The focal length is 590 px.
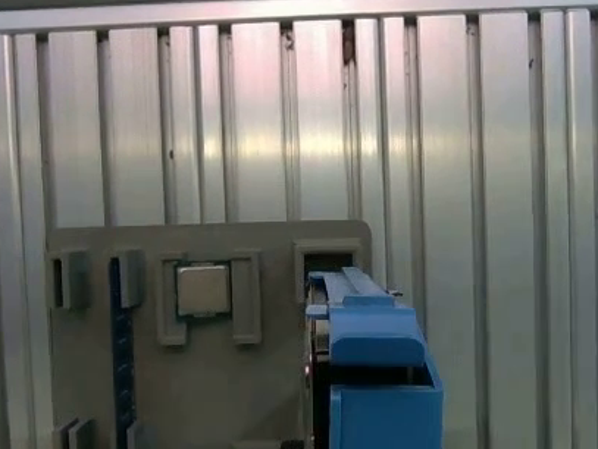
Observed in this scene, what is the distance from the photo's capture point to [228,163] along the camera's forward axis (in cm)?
38.5

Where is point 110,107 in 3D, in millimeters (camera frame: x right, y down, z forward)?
(-123, -76, 389)

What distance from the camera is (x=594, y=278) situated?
37.3cm

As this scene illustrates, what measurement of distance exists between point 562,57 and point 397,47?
0.107m

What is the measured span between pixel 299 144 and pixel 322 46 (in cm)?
6.5

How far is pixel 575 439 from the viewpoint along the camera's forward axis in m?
0.374

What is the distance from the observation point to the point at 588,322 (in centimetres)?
37.3

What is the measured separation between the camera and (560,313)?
1.227 feet

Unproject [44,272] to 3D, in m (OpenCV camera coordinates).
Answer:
(-0.153, 0.029, 0.355)

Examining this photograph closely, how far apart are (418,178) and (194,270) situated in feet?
0.510

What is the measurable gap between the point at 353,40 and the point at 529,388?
0.840ft

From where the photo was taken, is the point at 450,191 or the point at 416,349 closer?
the point at 416,349

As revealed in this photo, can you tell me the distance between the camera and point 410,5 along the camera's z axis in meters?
0.377

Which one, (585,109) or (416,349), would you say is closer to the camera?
(416,349)

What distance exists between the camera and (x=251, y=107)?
383 mm

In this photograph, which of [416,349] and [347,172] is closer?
[416,349]

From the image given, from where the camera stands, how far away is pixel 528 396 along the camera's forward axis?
0.375 metres

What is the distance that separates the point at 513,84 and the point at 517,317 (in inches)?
5.99

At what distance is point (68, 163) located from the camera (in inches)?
15.26

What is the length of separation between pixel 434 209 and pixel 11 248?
279 millimetres

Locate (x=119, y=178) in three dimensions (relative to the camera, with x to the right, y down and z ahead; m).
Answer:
(-0.117, -0.030, 0.387)
